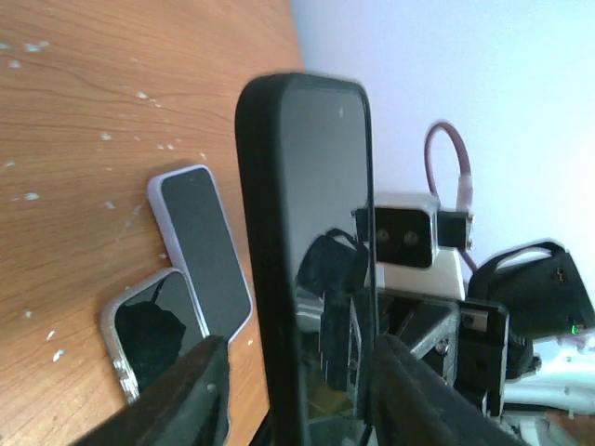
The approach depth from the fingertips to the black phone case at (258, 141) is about 0.4 inches.
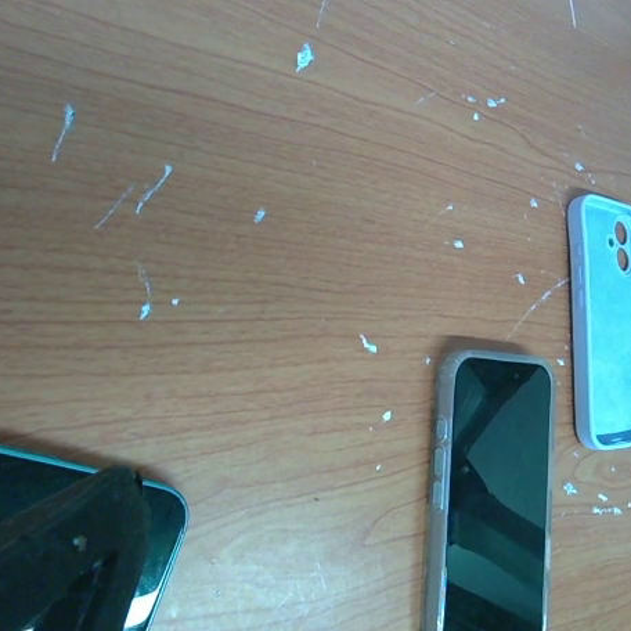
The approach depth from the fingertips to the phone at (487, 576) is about 4.0 inches.
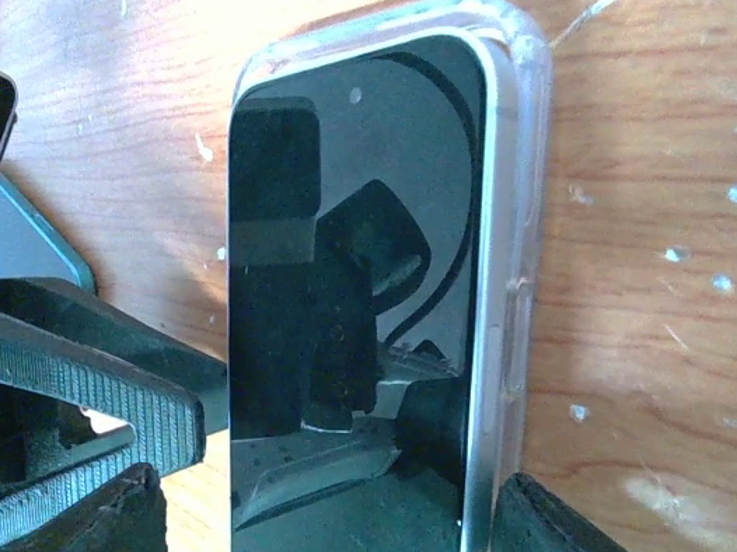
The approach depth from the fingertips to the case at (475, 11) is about 1.6 inches.
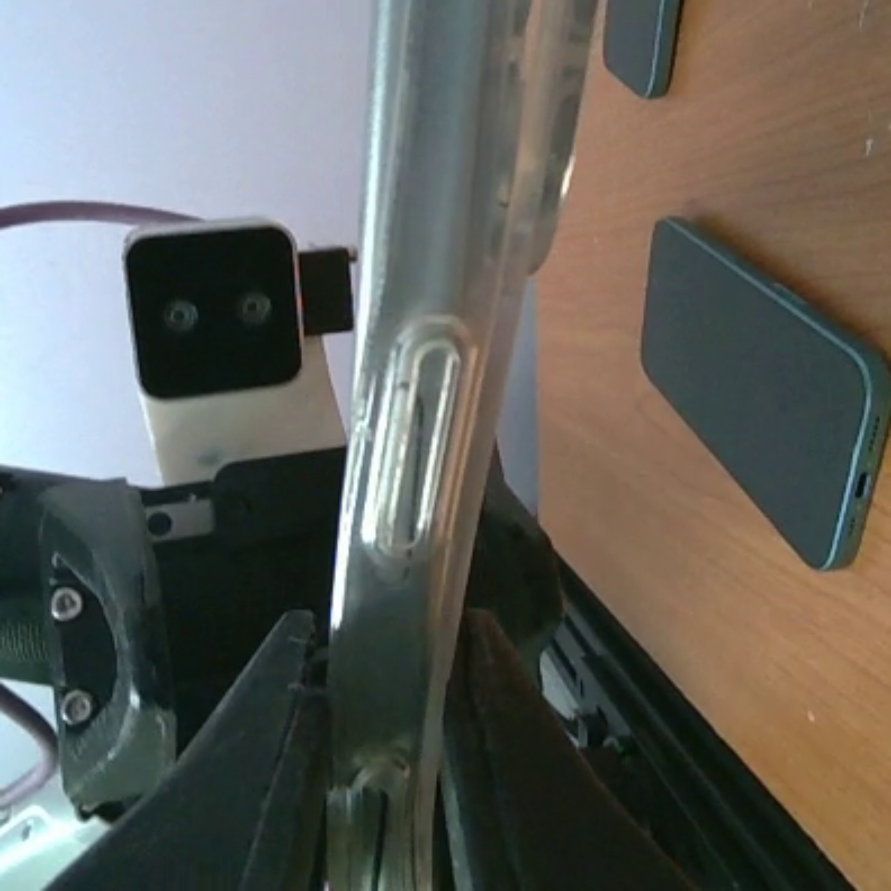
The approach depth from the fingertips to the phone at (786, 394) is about 6.3 inches.
